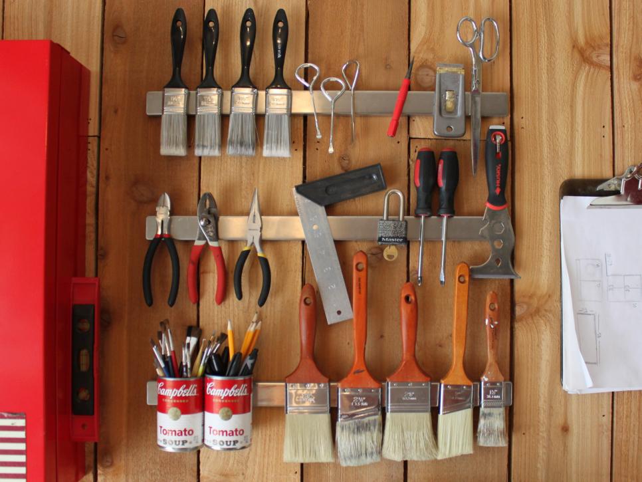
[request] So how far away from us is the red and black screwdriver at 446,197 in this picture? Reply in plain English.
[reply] The camera sees the red and black screwdriver at 446,197 at a depth of 123 cm.
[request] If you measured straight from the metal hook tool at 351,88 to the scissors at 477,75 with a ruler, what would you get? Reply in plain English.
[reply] A straight line from the metal hook tool at 351,88 to the scissors at 477,75 would be 18 cm long.
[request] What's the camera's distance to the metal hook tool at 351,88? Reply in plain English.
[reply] The distance from the camera to the metal hook tool at 351,88 is 126 cm.
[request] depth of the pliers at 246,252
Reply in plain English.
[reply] Judging by eye, the pliers at 246,252 are 122 cm from the camera.
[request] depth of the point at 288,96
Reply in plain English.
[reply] The estimated depth of the point at 288,96 from the camera is 124 cm.
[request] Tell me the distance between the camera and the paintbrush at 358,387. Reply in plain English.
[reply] The paintbrush at 358,387 sits 122 cm from the camera.
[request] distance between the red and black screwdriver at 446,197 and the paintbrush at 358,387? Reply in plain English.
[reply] The distance from the red and black screwdriver at 446,197 to the paintbrush at 358,387 is 30 cm.
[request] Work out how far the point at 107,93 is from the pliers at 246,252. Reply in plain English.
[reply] Measured in 3D, the distance from the point at 107,93 to the pliers at 246,252 is 32 cm.
